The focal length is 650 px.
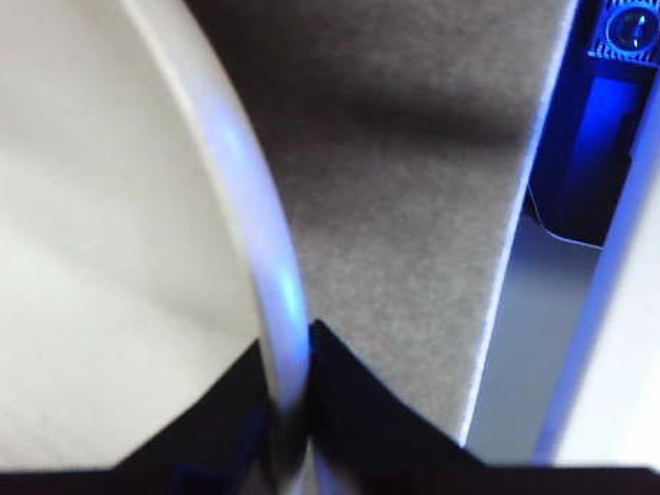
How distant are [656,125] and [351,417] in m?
0.111

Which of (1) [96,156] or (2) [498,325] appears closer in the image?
(1) [96,156]

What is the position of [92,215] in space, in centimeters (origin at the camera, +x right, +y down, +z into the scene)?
(-5.8, -0.8, 15.7)

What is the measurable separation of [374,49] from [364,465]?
111mm

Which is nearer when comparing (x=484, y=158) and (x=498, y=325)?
(x=484, y=158)

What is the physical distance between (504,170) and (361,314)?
58mm

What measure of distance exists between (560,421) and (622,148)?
0.077 m

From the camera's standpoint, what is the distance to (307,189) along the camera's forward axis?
0.593 ft

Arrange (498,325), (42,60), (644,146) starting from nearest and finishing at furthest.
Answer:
(42,60) → (644,146) → (498,325)

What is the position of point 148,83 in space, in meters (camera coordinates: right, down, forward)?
(-0.035, -0.031, 0.121)

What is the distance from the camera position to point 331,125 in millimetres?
172

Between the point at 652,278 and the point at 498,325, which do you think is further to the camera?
the point at 498,325

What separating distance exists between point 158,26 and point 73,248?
95 millimetres

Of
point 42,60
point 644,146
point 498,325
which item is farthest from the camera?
point 498,325

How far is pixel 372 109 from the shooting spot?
0.168 m

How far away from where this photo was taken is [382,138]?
0.170 m

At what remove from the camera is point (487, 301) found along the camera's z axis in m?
0.182

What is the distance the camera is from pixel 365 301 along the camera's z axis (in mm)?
190

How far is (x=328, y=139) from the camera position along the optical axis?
0.570 ft

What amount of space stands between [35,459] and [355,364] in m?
0.141

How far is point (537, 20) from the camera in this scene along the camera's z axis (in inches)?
5.95

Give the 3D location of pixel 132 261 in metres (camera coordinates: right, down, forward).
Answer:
(-0.048, 0.003, 0.155)

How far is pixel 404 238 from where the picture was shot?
0.180 meters
